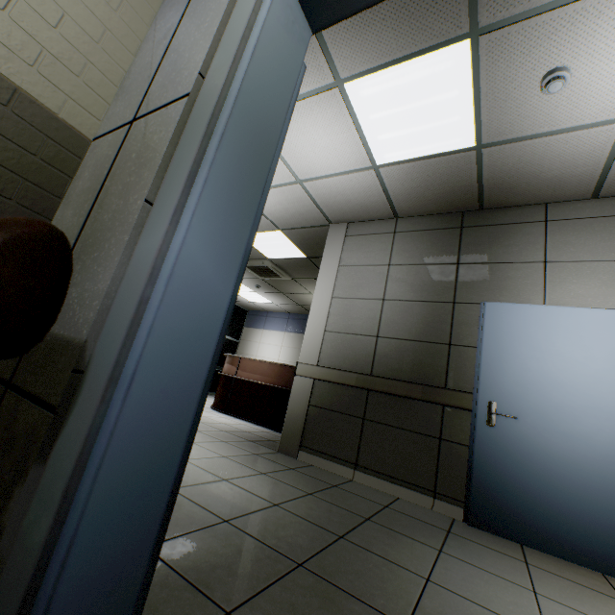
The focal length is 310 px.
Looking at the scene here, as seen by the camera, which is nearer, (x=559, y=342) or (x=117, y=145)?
(x=117, y=145)

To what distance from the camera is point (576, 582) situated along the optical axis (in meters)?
2.02

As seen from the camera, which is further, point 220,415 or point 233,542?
point 220,415

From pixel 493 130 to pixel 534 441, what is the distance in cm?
270

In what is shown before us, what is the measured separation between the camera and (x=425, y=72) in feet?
7.74

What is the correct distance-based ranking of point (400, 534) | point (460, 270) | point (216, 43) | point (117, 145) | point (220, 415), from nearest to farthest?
1. point (216, 43)
2. point (117, 145)
3. point (400, 534)
4. point (460, 270)
5. point (220, 415)

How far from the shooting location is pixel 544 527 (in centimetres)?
240

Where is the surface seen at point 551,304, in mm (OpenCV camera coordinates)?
(2401, -33, 3031)

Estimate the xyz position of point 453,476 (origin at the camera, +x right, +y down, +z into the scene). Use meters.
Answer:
(1.39, 1.61, 2.94)

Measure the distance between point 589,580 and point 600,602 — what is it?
0.36 meters

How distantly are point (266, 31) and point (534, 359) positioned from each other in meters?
3.15

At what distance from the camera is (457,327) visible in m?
3.37

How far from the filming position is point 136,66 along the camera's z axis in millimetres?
1400

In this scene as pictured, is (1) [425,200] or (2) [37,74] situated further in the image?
(1) [425,200]

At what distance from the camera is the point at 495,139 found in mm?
2764

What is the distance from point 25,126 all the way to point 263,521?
2.22m

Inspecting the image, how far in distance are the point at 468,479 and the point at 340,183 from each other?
3389 mm

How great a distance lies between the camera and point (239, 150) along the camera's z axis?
88 centimetres

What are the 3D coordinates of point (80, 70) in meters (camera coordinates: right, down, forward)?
(-0.95, -0.99, 1.29)

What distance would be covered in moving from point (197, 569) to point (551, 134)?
3.83m

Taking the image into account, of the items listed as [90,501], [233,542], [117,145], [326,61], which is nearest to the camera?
[90,501]

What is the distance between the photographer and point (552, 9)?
73.7 inches

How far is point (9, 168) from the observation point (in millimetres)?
1120
